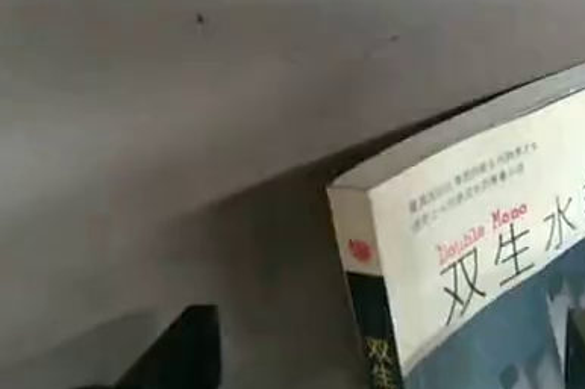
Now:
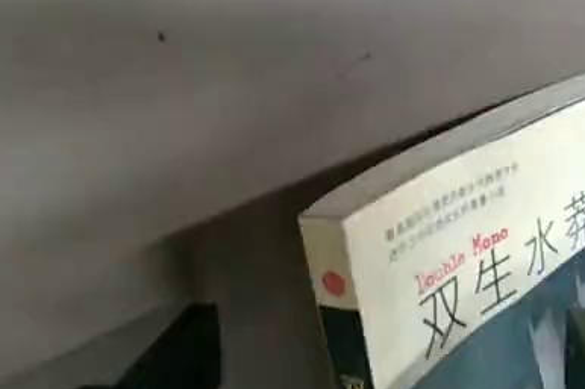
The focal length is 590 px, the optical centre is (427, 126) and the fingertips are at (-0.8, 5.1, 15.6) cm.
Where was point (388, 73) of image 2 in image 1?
[413, 55]
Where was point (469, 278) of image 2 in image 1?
[488, 250]
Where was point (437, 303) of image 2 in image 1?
[457, 273]
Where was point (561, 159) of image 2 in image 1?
[580, 139]
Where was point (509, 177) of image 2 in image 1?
[529, 155]
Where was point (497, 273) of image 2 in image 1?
[516, 246]
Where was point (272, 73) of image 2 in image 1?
[301, 54]
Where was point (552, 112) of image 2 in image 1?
[571, 93]
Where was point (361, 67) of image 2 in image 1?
[387, 48]
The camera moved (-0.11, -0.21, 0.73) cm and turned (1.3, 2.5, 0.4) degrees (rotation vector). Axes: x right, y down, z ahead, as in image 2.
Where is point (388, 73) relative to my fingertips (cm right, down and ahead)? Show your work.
Match in image 1: (413, 55)
Lens distortion: small
Corrected for the turn = (413, 55) rotated by (-1.3, -2.5, -0.4) degrees = (387, 69)
Disparity in y = 69 − 73 = -4 px, too small to triangulate
Estimated depth ≈ 18.1 cm
Right of the camera = (x − centre x) × depth / focal length = (388 − 427) × 18.1 / 590 = -1.2 cm
Down from the camera = (y − centre y) × depth / focal length = (73 − 126) × 18.1 / 590 = -1.6 cm
From the fingertips = (right, down, depth) − fingertips = (-1.2, -1.6, 18.1) − (-0.8, 5.1, 15.6) = (-0.4, -6.7, 2.5) cm
Is that point where the fingertips would close? no
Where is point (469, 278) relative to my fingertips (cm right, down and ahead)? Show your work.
Match in image 1: (488, 250)
Lens distortion: small
Corrected for the turn = (488, 250) rotated by (-1.3, -2.5, -0.4) degrees = (463, 263)
Disparity in y = 263 − 278 = -15 px
Pixels from centre = 263 − 126 = 137 px
Depth = (focal length × move down − pixels from centre × move ahead) / disparity = (590 × (-0.21) − 137 × 0.73) / (-15) = (-123.9 − 100.01) / (-15) = -223.91 / (-15) = 14.9 cm
Right of the camera = (x − centre x) × depth / focal length = (469 − 427) × 14.9 / 590 = 1.1 cm
Down from the camera = (y − centre y) × depth / focal length = (278 − 126) × 14.9 / 590 = 3.8 cm
From the fingertips = (right, down, depth) − fingertips = (1.1, 3.8, 14.9) − (-0.8, 5.1, 15.6) = (1.9, -1.3, -0.7) cm
Is that point where the fingertips would close? maybe
